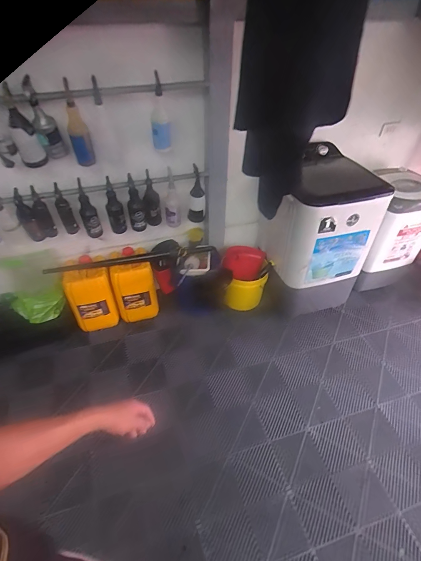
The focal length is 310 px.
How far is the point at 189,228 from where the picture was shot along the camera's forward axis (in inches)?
74.57

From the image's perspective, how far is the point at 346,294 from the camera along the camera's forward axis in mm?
1946

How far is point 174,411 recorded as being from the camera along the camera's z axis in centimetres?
158.2

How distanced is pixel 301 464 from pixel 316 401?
31.0 centimetres

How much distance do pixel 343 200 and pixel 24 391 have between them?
6.396 feet

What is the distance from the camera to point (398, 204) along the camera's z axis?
172.7 centimetres

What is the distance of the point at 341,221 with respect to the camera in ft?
4.890

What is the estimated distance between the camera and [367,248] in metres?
1.644

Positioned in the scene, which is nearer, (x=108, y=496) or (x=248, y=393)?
(x=108, y=496)

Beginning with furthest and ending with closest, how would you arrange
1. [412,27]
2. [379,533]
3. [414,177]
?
[414,177] → [412,27] → [379,533]

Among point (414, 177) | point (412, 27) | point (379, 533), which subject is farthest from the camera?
point (414, 177)

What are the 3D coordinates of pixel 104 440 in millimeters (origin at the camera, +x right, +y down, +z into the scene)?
(-496, 747, 1443)

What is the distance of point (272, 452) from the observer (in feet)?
4.683

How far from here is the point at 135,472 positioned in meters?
1.386

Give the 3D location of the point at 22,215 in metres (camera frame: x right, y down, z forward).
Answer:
(-0.911, -0.314, 1.497)

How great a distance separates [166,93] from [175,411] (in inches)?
59.43

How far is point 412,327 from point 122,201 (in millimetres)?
1899

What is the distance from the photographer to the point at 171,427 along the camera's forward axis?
1.518m

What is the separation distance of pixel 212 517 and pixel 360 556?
0.566m

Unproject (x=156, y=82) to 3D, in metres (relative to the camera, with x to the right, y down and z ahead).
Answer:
(-0.227, -0.839, 1.307)

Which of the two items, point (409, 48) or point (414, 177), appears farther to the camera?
point (414, 177)

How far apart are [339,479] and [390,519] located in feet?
0.701
